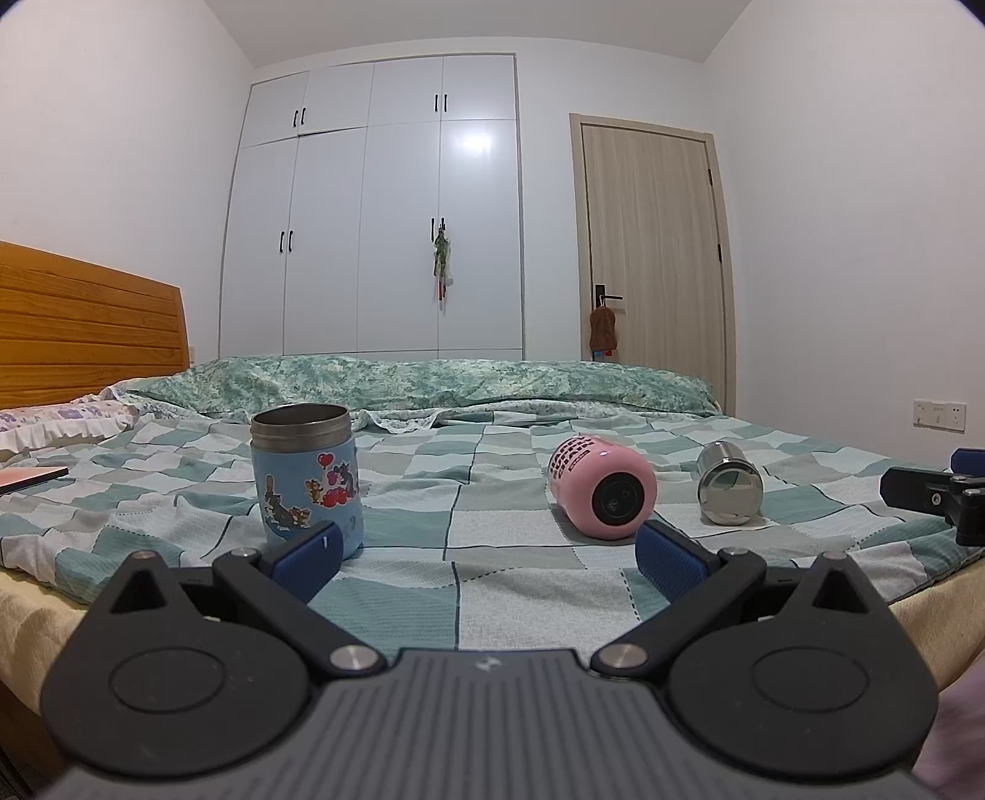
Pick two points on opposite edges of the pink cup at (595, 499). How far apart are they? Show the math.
Real span ≈ 7.9 cm
Opposite edges: (583, 533), (616, 445)
Apparent span = √((616 - 583)² + (533 - 445)²) = 94 px
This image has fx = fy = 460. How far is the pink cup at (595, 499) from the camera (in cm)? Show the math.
Distance = focal length × real span / apparent span = 460 × 7.9 / 94 = 38.7 cm
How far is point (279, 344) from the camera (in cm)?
231.1
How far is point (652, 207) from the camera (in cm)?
231.1
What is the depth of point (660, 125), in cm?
227.2
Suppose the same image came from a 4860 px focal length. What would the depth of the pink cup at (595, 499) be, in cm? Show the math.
Distance = focal length × real span / apparent span = 4860 × 7.9 / 94 = 408.4 cm
